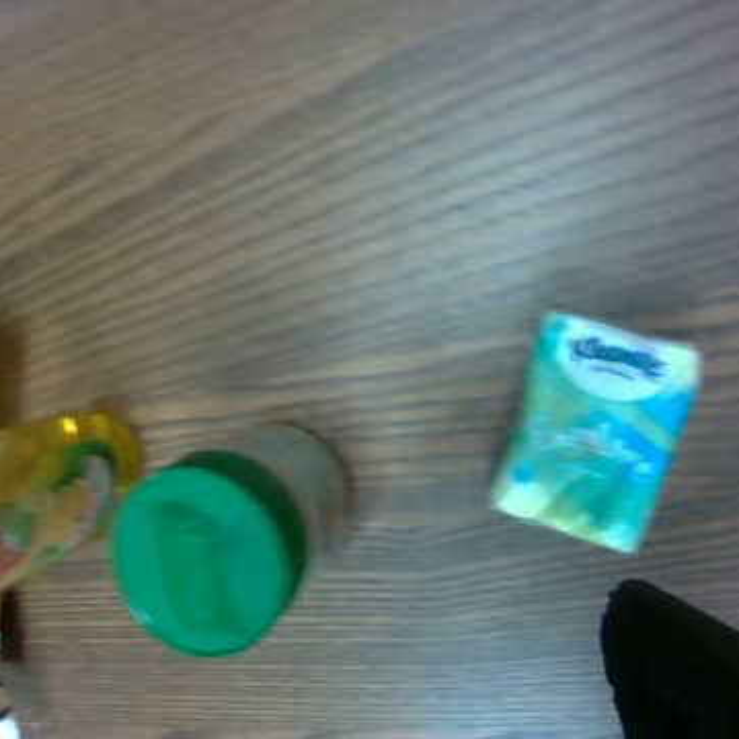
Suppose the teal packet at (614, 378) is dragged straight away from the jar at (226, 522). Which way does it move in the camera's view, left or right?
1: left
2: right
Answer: 2
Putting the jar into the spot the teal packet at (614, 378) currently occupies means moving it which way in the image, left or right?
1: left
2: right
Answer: 2
